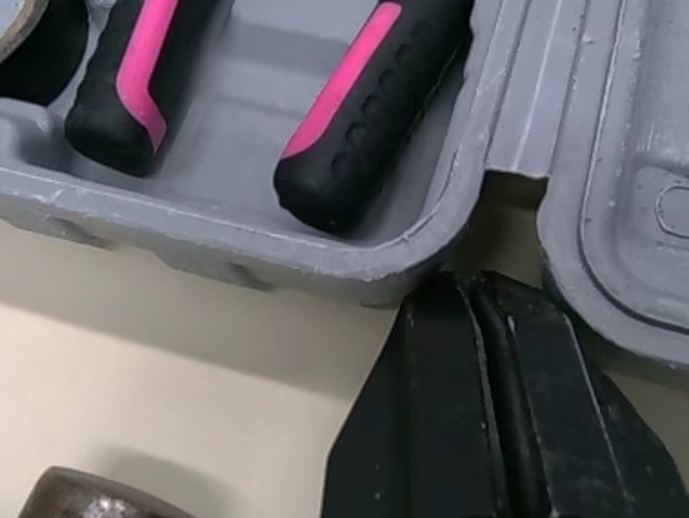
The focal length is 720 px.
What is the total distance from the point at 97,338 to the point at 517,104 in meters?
0.066

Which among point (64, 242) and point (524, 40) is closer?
point (524, 40)

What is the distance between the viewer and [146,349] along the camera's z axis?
10.3cm

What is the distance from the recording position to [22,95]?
0.113m

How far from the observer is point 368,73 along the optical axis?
9.2 cm

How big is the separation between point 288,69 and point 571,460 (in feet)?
0.238

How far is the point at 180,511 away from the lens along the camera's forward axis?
94mm

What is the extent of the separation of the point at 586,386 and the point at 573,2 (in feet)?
0.161

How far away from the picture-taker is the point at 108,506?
87 mm

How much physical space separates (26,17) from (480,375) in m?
0.089

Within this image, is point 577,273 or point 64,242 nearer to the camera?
point 577,273

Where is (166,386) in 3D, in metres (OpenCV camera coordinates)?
(-0.024, 0.017, 0.101)

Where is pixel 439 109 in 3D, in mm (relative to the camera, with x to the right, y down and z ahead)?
(14, -22, 103)

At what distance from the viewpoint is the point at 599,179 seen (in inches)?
3.04

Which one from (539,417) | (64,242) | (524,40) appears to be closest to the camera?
(539,417)

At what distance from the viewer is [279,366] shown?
0.327 feet

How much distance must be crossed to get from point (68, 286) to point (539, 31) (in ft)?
0.245

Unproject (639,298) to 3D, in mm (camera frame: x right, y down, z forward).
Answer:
(30, 4, 71)

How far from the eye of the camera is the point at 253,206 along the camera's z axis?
0.101 m

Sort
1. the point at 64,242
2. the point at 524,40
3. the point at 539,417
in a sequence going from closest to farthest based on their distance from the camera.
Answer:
the point at 539,417 < the point at 524,40 < the point at 64,242

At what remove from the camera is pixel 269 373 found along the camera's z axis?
99mm

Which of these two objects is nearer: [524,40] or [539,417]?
[539,417]

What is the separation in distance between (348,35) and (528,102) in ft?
0.126
